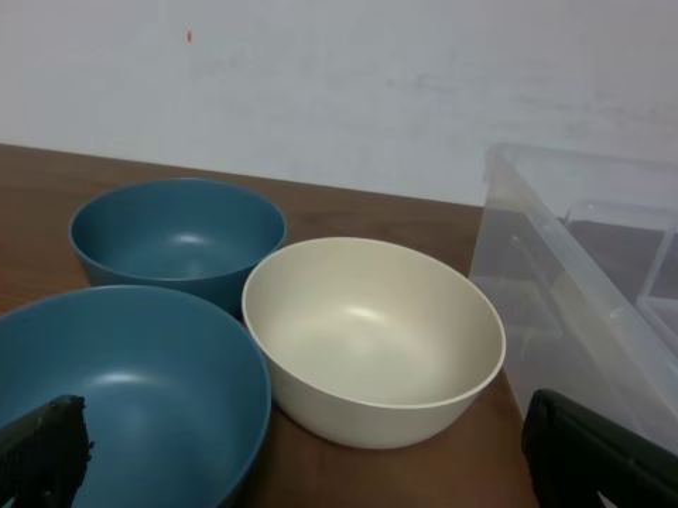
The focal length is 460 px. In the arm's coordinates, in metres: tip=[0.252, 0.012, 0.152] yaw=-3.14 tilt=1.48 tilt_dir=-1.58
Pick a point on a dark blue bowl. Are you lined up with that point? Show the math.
Dark blue bowl: at (139, 347)
Going straight down, the gripper lands: below the image
Offset right in the image ≈ -0.085 m
Offset up in the image ≈ 0.155 m
Image right, in the arm's axes = (cos(yaw), sin(yaw)) = (cos(-3.14), sin(-3.14)) = (-1.000, -0.002)
Image up, in the arm's axes = (-sin(yaw), cos(yaw)) = (0.002, -1.000)
Move = offset right · image right + offset up · image up = -0.085 · (-1.000, -0.002) + 0.155 · (0.002, -1.000) = (0.085, -0.155) m
Goal = tip + move = (0.252, 0.012) + (0.085, -0.155) = (0.337, -0.143) m
Distance to move = √(0.085² + (-0.155)²) = 0.177 m
Lined up (within 0.02 m)? 0.177 ≥ 0.02, so no
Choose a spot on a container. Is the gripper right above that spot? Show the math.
Container: at (596, 216)
Going straight down, the gripper lands: below the image
Offset right in the image ≈ 0.277 m
Offset up in the image ≈ 0.301 m
Image right, in the arm's axes = (cos(yaw), sin(yaw)) = (cos(-3.14), sin(-3.14)) = (-1.000, -0.002)
Image up, in the arm's axes = (-sin(yaw), cos(yaw)) = (0.002, -1.000)
Move = offset right · image right + offset up · image up = 0.277 · (-1.000, -0.002) + 0.301 · (0.002, -1.000) = (-0.276, -0.302) m
Goal = tip + move = (0.252, 0.012) + (-0.276, -0.302) = (-0.024, -0.290) m
Distance to move = √((-0.276)² + (-0.302)²) = 0.409 m
Lined up (within 0.02 m)? 0.409 ≥ 0.02, so no
